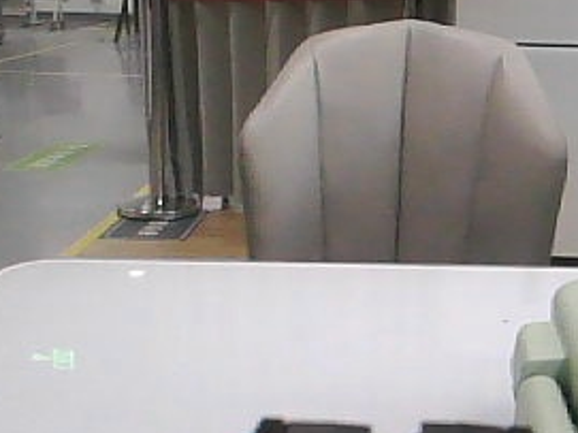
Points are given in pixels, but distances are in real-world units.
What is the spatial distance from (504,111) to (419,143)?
0.149 meters

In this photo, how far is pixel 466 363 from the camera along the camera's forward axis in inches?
28.29

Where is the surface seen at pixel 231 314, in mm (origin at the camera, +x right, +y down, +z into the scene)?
(-45, 77, 828)

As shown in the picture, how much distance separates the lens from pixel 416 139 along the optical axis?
1634 millimetres

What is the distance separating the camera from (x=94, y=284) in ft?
2.963

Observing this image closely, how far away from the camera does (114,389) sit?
0.691 meters

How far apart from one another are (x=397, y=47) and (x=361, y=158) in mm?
184

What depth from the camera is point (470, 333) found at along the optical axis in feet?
2.551

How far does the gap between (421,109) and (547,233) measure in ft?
0.941

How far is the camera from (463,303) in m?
0.842

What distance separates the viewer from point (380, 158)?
5.383 feet

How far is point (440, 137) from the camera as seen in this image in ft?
5.296

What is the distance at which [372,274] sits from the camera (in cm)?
92.8

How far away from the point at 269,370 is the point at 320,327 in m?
0.087

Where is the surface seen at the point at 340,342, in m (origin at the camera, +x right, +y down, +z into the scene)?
(0.037, 0.092, 0.763)

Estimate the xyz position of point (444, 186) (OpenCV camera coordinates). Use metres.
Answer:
(0.242, -0.047, 1.614)

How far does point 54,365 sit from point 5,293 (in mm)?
175
